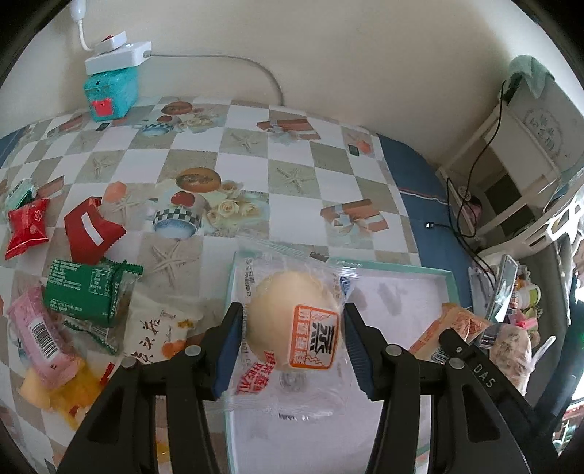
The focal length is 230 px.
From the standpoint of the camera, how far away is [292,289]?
0.103 metres

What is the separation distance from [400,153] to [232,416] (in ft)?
1.728

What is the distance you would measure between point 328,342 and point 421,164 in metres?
0.507

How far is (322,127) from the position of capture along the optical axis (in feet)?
1.132

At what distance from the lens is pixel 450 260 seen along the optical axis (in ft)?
1.047

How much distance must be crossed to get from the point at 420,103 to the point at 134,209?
534 millimetres

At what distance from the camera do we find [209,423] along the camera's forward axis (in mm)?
136

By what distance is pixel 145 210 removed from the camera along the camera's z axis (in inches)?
7.75

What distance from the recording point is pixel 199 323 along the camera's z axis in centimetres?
17.3

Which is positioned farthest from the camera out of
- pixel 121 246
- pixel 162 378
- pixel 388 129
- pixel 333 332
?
pixel 388 129

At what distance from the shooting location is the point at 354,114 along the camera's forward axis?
1.247ft

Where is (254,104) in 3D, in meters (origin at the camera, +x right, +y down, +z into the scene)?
(-0.063, -0.251, 0.323)

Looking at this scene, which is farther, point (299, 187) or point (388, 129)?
point (388, 129)

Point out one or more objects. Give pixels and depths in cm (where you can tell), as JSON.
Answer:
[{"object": "pink packet", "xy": [40, 335]}, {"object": "green packet", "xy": [88, 288]}, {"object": "red packet", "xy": [27, 228]}, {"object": "clear-wrapped bun", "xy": [292, 325]}, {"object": "worktop", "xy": [256, 171], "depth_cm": 26.1}]

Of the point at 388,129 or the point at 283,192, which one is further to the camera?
the point at 388,129

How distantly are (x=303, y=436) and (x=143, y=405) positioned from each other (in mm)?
165

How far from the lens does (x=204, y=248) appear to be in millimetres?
202

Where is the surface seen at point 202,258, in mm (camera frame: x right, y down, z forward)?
(-82, 7, 198)
